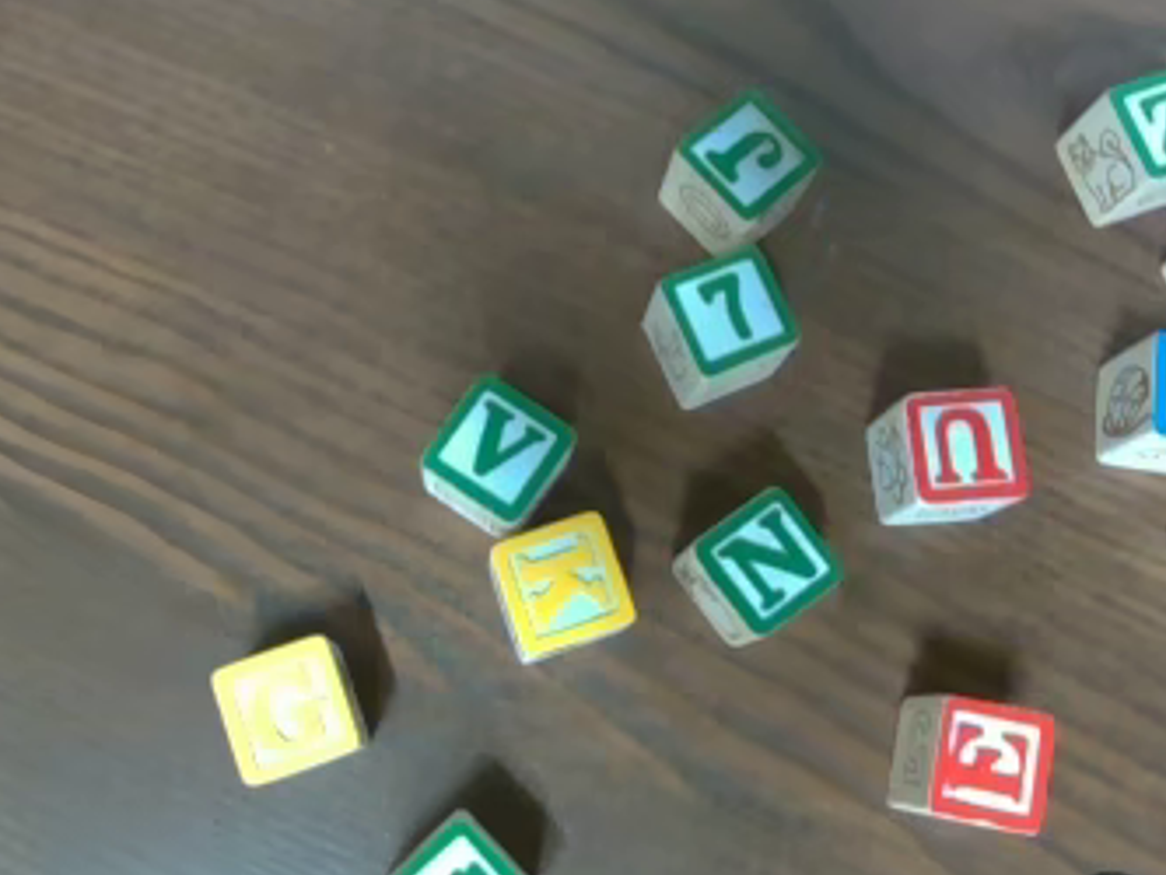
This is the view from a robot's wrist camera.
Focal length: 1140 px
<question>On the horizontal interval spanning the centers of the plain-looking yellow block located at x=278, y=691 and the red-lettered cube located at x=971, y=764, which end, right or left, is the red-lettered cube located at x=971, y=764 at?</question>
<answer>right</answer>
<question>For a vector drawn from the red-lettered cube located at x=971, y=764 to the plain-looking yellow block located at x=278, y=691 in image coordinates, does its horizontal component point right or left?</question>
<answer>left</answer>
